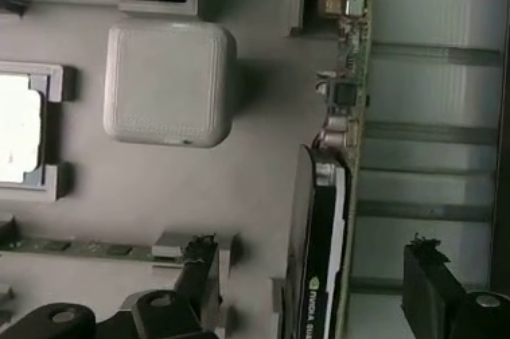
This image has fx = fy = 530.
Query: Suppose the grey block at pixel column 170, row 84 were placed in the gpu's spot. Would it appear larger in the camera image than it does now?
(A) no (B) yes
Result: (A)
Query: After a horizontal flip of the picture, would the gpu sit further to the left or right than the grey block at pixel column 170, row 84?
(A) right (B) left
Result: (B)
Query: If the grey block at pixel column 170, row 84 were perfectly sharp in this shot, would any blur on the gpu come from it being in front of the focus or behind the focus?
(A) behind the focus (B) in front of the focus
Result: (A)
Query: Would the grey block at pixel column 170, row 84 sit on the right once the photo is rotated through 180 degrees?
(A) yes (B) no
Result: (A)
